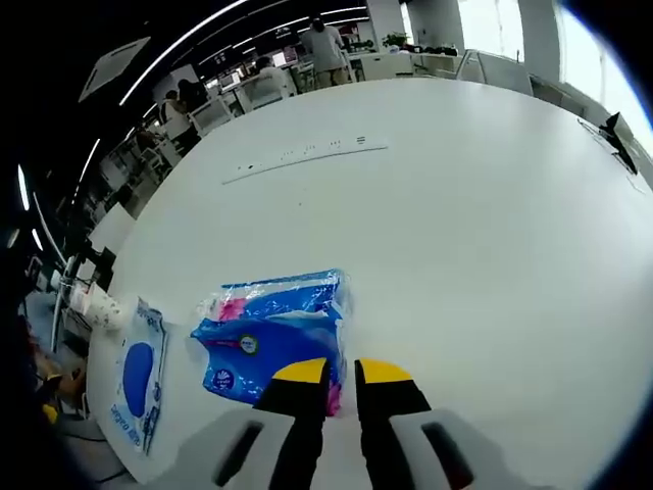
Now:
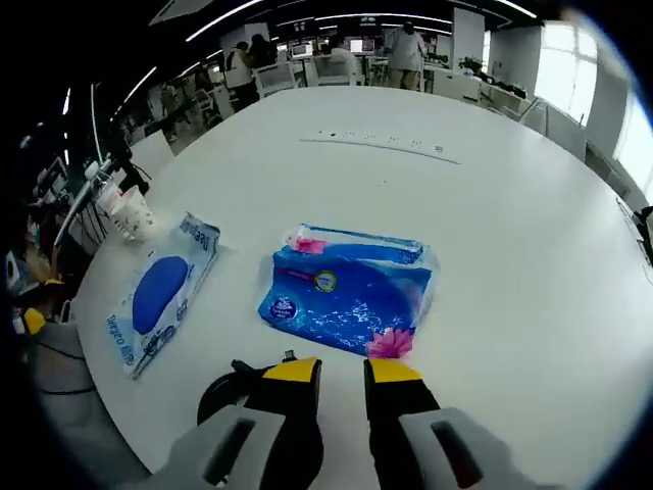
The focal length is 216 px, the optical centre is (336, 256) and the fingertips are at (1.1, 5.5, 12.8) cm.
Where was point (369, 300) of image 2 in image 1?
[292, 355]
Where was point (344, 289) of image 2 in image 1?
[266, 349]
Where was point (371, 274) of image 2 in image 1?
[284, 329]
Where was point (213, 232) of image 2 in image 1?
[157, 315]
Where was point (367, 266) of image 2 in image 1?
[277, 323]
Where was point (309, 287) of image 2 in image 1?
[237, 353]
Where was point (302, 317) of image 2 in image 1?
[240, 383]
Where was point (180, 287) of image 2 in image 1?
[150, 370]
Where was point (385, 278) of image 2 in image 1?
[297, 331]
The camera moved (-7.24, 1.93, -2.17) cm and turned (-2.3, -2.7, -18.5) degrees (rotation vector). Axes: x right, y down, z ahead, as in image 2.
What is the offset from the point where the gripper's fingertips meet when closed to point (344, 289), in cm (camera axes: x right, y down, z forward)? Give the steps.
Match in image 1: (266, 349)
Lens distortion: too large to triangulate
Estimated depth ≈ 17.6 cm
Right of the camera = (x - centre x) * depth / focal length = (344 - 336) * 17.6 / 216 = 0.7 cm
Down from the camera = (y - centre y) * depth / focal length = (289 - 256) * 17.6 / 216 = 2.7 cm
From the fingertips = (right, down, depth) - fingertips = (0.7, 2.7, 17.6) - (1.1, 5.5, 12.8) = (-0.4, -2.8, 4.8) cm
If I closed now, would that point be between the fingertips? no
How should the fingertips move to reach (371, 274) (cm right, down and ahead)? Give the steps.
Match in image 1: (284, 329)
Lens distortion: small
Without the rotation = (284, 329) rotated by (2.3, 2.7, 18.5) degrees = (276, 301)
Parallax in x = 276 - 371 = -95 px
Pixels from centre = 276 - 336 = -60 px
Depth = (focal length * move right - pixels from centre * move ahead) / parallax = (216 * (-7.24) - (-60) * (-2.17)) / (-95) = (-1563.84 - 130.2) / (-95) = -1694.04 / (-95) = 17.8 cm
Right of the camera = (x - centre x) * depth / focal length = (371 - 336) * 17.8 / 216 = 2.9 cm
Down from the camera = (y - centre y) * depth / focal length = (274 - 256) * 17.8 / 216 = 1.5 cm
From the fingertips = (right, down, depth) - fingertips = (2.9, 1.5, 17.8) - (1.1, 5.5, 12.8) = (1.8, -4.0, 5.0) cm
If I closed now, would that point be between the fingertips? no
